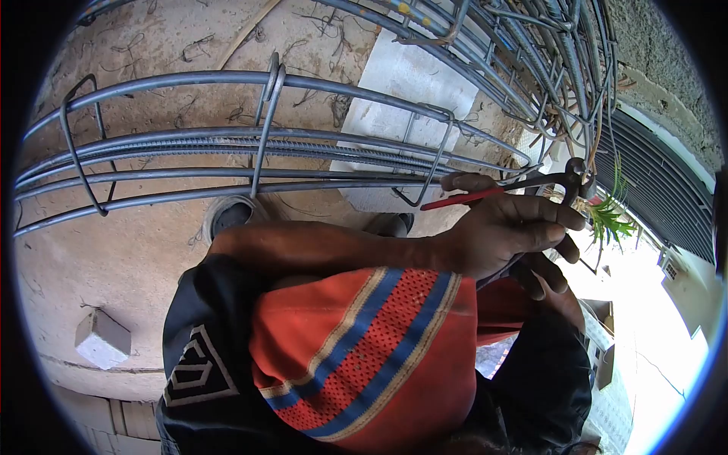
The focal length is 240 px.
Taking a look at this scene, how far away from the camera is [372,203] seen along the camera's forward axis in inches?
14.86

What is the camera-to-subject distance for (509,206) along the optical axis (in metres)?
0.159

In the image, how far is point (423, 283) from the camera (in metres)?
0.097

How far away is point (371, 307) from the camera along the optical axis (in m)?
0.092

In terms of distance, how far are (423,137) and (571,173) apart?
253 mm

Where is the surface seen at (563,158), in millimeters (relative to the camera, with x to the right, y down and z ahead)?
(1043, -365, 929)

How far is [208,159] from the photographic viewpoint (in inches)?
10.37

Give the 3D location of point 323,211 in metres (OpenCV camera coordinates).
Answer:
(-0.093, -0.026, 0.435)

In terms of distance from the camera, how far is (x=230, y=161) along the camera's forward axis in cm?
28.3

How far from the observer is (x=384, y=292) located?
3.75 inches

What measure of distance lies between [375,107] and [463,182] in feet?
0.519

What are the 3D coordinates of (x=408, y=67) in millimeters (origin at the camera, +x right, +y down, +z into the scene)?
(48, -212, 261)

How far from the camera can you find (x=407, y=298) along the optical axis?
9.3 centimetres

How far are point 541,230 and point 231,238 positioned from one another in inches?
10.22

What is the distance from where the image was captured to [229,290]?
0.460 ft
